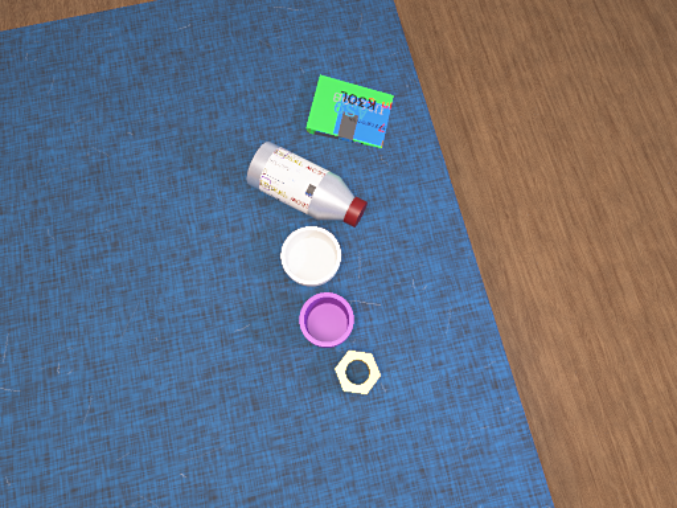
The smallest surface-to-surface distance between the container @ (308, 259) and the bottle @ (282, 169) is 0.9 cm.
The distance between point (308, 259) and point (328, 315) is 6.3 cm.
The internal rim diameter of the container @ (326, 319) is 4.4 cm.
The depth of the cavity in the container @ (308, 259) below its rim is 2.2 cm.
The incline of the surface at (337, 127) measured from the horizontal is 8 degrees.
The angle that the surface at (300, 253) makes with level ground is 1 degree.
